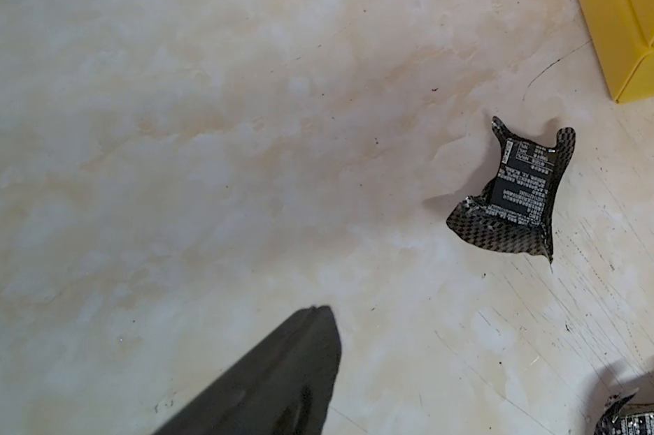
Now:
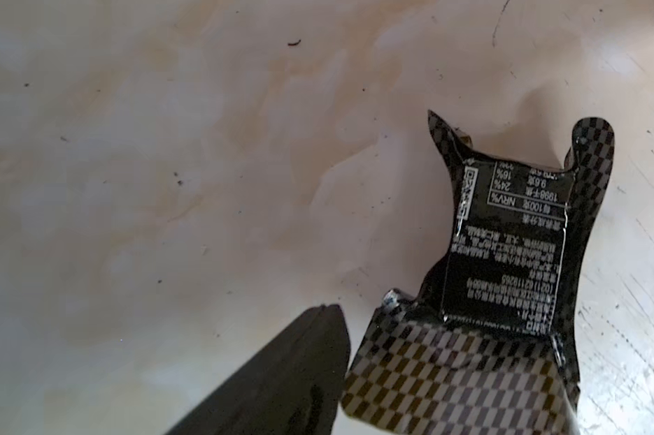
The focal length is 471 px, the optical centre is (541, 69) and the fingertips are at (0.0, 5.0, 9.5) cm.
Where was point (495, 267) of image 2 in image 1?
[517, 186]
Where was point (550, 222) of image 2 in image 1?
[543, 169]
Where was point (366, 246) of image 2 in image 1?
[456, 183]
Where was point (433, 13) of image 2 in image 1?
[496, 84]
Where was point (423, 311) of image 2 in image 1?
[482, 201]
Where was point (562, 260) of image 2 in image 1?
[548, 188]
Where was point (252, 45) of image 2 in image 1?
[416, 89]
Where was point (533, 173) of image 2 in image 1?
[537, 147]
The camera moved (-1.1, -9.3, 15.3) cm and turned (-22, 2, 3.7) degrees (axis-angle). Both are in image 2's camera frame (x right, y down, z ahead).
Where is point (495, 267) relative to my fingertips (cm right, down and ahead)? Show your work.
Match in image 1: (517, 186)
Lens distortion: small
Corrected for the turn = (517, 186) rotated by (22, -2, -3.7) degrees = (503, 4)
Parallax in y = 4 - 267 = -263 px
Pixels from centre = 4 - 69 = -65 px
Depth = (focal length * move down - pixels from centre * move ahead) / parallax = (471 * (-9.3) - (-65) * 15.3) / (-263) = (-4380.3 - (-994.5)) / (-263) = -3385.8 / (-263) = 12.9 cm
Right of the camera ~ -1.3 cm
Down from the camera ~ 5.1 cm
Offset = (right, down, depth) - fingertips = (-1.3, 5.1, 12.9) - (0.0, 5.0, 9.5) = (-1.3, 0.1, 3.4) cm
Is that point where the fingertips would close? no
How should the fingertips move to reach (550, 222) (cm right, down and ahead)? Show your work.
Match in image 1: (543, 169)
Lens distortion: small
Corrected for the turn = (543, 169) rotated by (22, -2, -3.7) degrees = (527, -14)
Parallax in y = -14 - 222 = -236 px
Pixels from centre = -14 - 69 = -83 px
Depth = (focal length * move down - pixels from centre * move ahead) / parallax = (471 * (-9.3) - (-83) * 15.3) / (-236) = (-4380.3 - (-1269.9)) / (-236) = -3110.4 / (-236) = 13.2 cm
Right of the camera ~ 0.2 cm
Down from the camera ~ 4.0 cm
Offset = (right, down, depth) - fingertips = (0.2, 4.0, 13.2) - (0.0, 5.0, 9.5) = (0.2, -1.0, 3.7) cm
Is that point where the fingertips would close? no
